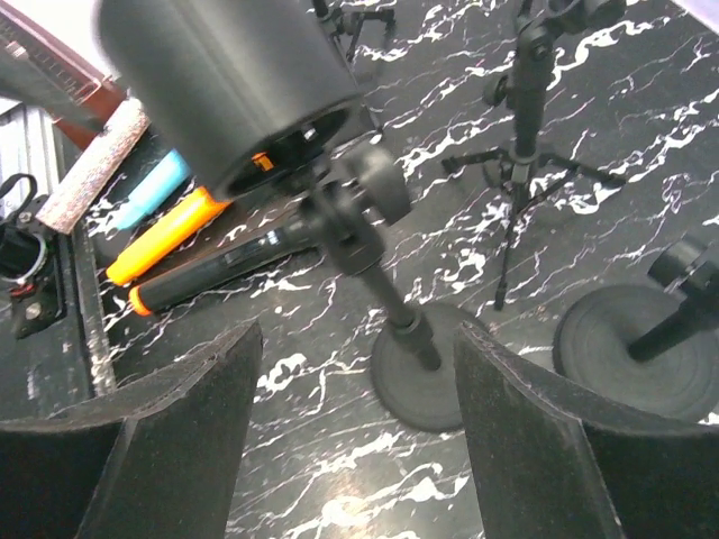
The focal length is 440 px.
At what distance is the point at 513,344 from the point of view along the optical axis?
0.370 m

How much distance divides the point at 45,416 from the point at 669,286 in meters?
0.577

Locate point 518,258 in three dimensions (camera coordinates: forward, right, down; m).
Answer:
(0.396, 0.143, -0.014)

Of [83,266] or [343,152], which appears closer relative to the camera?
[343,152]

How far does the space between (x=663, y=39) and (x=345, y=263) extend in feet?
1.578

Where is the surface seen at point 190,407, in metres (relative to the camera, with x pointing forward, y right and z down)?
(0.088, -0.034, 0.027)

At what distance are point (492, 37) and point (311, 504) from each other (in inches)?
20.36

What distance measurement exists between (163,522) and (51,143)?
74.9cm

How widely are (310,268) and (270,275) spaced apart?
0.045 metres

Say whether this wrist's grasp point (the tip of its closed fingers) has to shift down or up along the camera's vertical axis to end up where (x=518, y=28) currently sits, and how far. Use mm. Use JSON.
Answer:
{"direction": "up", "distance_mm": 155}

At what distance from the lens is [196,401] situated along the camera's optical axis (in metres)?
0.091

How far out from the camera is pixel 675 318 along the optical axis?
0.253 m

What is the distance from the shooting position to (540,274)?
0.385 meters

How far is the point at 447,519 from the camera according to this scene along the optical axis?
1.101ft

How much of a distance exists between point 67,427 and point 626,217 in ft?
1.414

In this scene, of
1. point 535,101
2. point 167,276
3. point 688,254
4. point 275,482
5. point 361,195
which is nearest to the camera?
point 361,195

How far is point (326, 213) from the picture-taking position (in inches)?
5.48

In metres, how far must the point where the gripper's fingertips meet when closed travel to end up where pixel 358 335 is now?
0.263

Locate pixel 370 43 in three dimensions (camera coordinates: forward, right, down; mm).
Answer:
(545, 13, -287)

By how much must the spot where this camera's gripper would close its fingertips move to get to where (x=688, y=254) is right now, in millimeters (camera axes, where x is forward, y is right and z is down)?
(71, 167, -30)

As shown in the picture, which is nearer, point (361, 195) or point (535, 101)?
point (361, 195)

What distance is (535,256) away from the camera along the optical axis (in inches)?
15.45

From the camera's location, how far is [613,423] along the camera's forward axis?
2.55 inches

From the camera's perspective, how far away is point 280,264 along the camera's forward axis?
1.511 ft

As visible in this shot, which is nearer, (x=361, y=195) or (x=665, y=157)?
(x=361, y=195)

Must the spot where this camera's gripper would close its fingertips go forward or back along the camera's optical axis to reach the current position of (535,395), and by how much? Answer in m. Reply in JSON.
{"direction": "back", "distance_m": 0.065}

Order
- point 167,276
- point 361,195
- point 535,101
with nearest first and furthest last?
point 361,195 < point 535,101 < point 167,276
